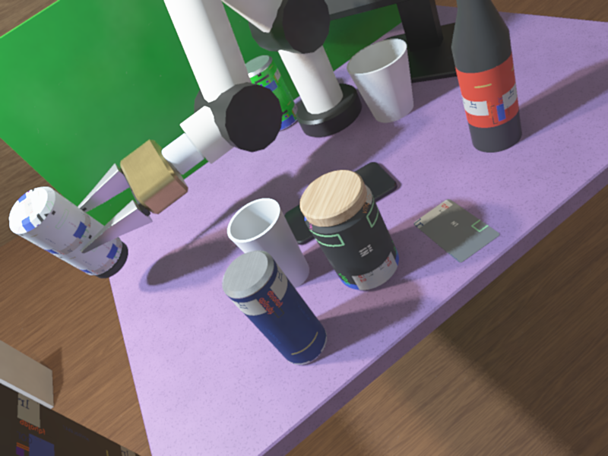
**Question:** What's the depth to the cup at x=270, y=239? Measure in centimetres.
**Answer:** 48.4 centimeters

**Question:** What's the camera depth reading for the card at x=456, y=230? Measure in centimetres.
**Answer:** 50.2 centimeters

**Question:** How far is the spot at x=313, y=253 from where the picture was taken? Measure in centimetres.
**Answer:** 57.6 centimeters

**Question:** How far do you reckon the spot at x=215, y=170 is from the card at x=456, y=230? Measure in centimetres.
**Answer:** 48.7 centimeters

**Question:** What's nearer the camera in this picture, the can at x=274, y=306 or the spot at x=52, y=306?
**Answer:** the can at x=274, y=306

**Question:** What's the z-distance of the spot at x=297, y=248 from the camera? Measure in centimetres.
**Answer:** 52.7 centimeters

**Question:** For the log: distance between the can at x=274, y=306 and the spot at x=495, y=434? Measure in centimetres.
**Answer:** 90.2 centimeters

